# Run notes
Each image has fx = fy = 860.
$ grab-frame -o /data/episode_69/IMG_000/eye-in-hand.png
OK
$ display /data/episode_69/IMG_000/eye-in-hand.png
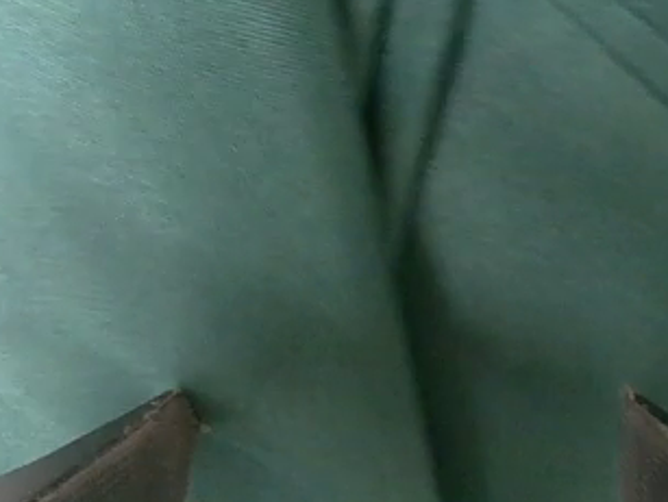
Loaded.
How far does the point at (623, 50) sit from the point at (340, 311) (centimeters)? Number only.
6.3
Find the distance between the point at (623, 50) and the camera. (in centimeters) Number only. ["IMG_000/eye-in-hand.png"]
13.4
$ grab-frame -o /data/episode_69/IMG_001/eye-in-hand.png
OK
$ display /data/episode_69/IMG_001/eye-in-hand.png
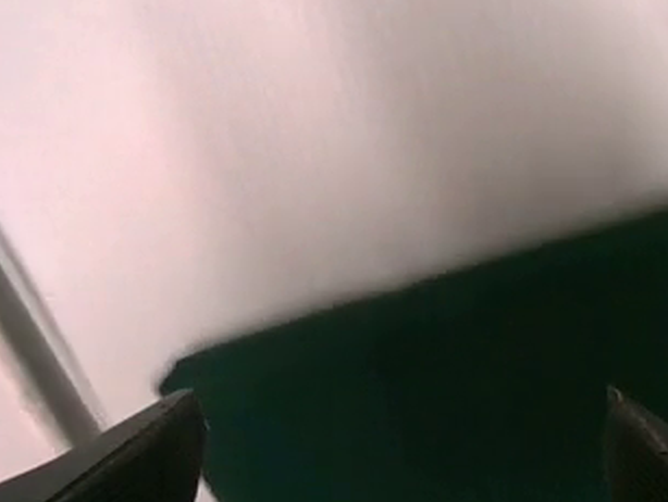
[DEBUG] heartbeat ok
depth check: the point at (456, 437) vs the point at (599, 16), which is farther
point at (456, 437)
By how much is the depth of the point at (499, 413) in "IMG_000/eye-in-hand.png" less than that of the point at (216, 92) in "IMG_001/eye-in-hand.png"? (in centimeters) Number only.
8.2
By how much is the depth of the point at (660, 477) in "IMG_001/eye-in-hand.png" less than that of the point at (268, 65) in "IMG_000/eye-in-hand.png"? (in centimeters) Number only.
2.7
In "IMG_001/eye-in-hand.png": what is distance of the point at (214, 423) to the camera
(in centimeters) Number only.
28.5
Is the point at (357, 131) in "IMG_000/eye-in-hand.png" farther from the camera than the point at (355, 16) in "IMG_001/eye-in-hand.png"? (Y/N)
N
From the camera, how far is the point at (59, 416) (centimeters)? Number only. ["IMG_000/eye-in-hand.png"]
17.2
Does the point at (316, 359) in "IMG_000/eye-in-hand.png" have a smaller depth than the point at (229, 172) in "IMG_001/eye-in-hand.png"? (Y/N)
Y
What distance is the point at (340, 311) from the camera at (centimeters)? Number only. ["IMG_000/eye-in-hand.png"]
14.8
